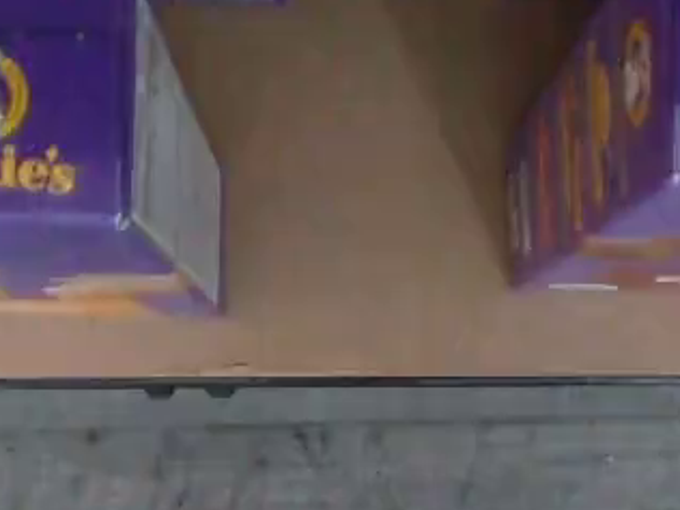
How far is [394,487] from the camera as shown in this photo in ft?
1.571

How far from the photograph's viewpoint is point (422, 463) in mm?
480

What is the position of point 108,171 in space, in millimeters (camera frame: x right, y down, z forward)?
(-38, -14, 218)

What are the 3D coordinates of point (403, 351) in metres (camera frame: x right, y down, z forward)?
(0.020, 0.031, 0.416)

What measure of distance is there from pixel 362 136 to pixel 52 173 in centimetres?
21.6

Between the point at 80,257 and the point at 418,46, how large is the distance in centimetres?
20.2

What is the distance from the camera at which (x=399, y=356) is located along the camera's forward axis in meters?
0.416

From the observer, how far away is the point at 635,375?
417 millimetres

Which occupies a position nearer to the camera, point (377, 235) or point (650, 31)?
point (650, 31)

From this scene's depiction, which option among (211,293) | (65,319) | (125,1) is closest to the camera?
(125,1)

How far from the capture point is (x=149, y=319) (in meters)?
0.416

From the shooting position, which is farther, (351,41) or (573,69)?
(351,41)

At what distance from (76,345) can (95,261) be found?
16.0 cm

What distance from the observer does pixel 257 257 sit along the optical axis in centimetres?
41.9

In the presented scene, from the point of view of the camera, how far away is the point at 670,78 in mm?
222

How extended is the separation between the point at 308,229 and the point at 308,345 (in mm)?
38

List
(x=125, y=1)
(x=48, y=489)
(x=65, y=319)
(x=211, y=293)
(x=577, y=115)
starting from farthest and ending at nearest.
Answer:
(x=48, y=489) → (x=65, y=319) → (x=211, y=293) → (x=577, y=115) → (x=125, y=1)

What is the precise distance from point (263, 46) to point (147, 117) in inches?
7.48

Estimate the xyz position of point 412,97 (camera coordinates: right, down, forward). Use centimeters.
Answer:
(2.4, -5.2, 42.7)

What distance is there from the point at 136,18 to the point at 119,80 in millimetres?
13

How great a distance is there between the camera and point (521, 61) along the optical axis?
429 millimetres

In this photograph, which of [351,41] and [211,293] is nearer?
[211,293]

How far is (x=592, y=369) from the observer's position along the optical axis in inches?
16.40
